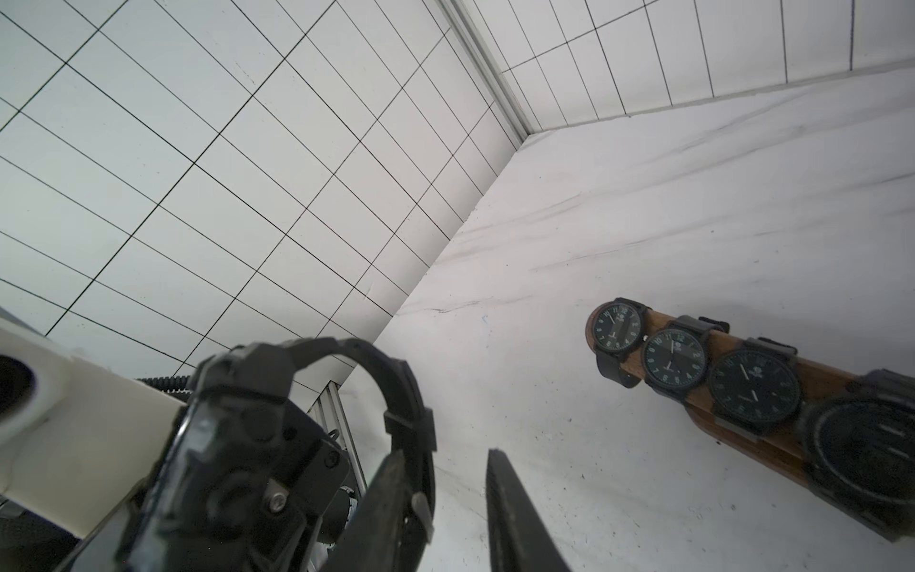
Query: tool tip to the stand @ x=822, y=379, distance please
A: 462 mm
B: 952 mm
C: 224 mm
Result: C
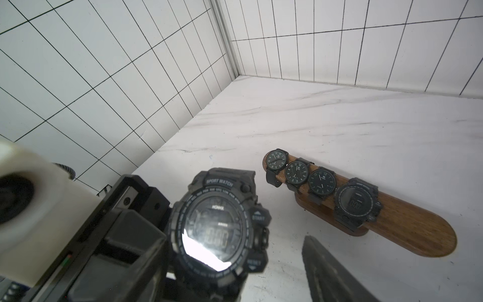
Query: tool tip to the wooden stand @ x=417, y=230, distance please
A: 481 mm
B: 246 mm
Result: B
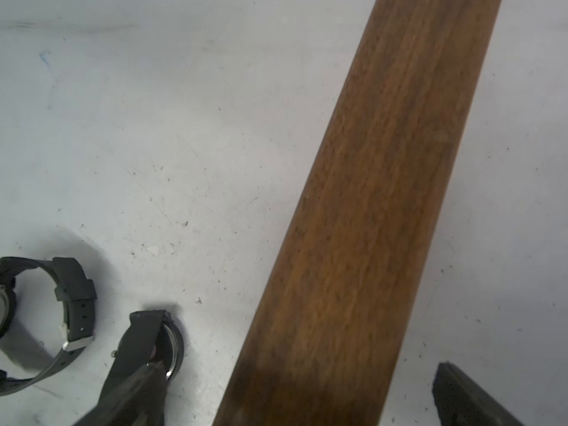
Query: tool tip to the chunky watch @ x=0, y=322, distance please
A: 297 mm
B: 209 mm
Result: B
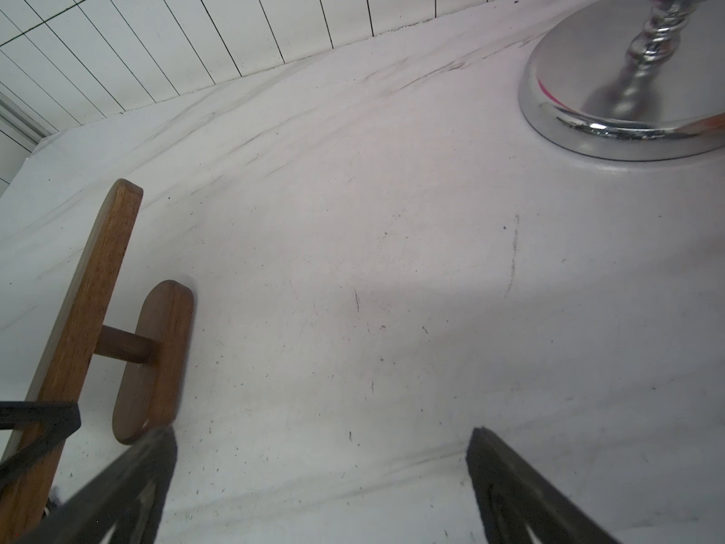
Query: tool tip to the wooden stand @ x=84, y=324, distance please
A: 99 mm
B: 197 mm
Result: B
